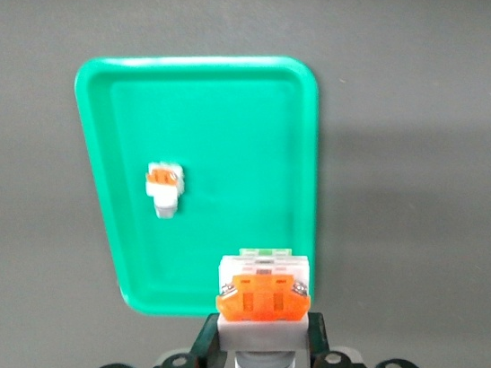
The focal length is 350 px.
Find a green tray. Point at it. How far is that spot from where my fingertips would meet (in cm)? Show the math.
Where the fingertips would meet: pixel (266, 348), depth ≈ 16.4 cm
Green tray: pixel (234, 118), depth ≈ 40.6 cm
Ahead = object depth - fingertip depth = 40.6 - 16.4 = 24.2 cm
Right of the fingertips ≈ -5.2 cm
Down from the fingertips ≈ -17.6 cm
Straight-line distance = √(ahead² + right² + down²) = √(24.2² + (-5.2)² + (-17.6)²) = 30.4 cm
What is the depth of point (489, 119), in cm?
39.4
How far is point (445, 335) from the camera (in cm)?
51.6
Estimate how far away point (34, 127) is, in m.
0.42
